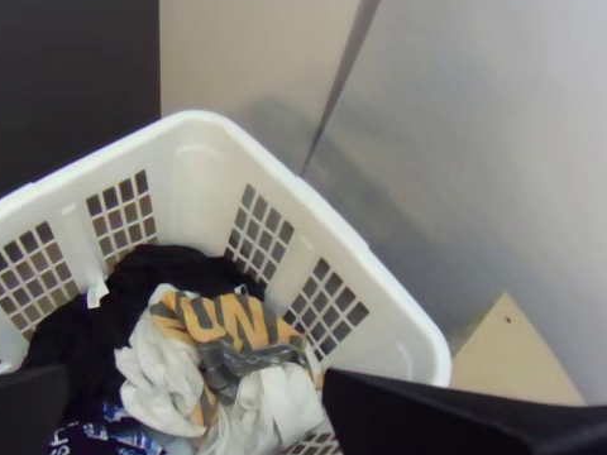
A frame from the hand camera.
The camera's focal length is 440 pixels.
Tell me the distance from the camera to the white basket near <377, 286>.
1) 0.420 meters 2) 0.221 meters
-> 1
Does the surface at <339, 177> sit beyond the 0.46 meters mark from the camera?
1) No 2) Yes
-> 2
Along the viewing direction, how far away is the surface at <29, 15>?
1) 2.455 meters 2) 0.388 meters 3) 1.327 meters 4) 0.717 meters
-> 4
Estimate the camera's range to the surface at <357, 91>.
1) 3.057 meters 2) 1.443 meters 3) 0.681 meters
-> 3
